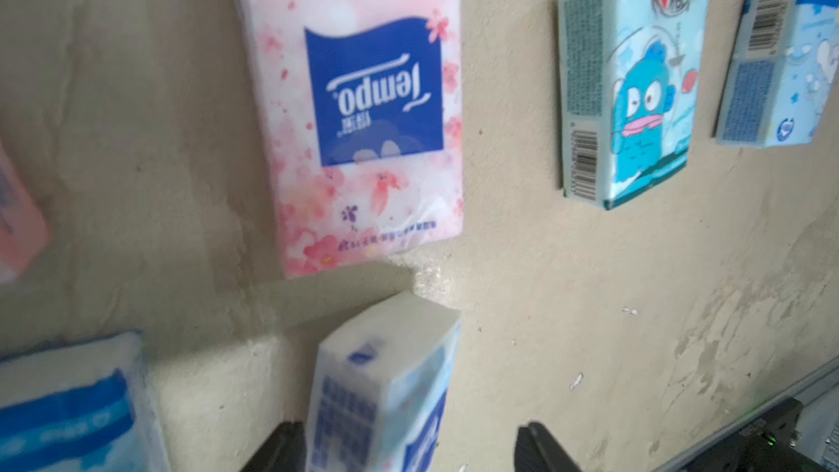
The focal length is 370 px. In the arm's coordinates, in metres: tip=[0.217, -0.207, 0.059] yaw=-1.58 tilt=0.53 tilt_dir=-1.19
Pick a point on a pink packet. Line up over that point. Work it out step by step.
Pink packet: pixel (377, 424)
Going straight down, the gripper lands at: (405, 426)
Offset right in the image: about -0.008 m
Offset up in the image: about 0.005 m
Image right, in the arm's axes = (cos(yaw), sin(yaw)) = (cos(-1.58), sin(-1.58)) = (-0.009, -1.000)
Image up, in the arm's axes = (-sin(yaw), cos(yaw)) = (1.000, -0.009)
Move = offset right * image right + offset up * image up = -0.008 * (-0.009, -1.000) + 0.005 * (1.000, -0.009) = (0.005, 0.008) m
Target = tip + move = (0.217, -0.207) + (0.005, 0.008) = (0.222, -0.199) m
Distance to move = sqrt(0.005^2 + 0.008^2) = 0.009 m
Lined up already (within 0.02 m)? 0.009 < 0.02, so yes
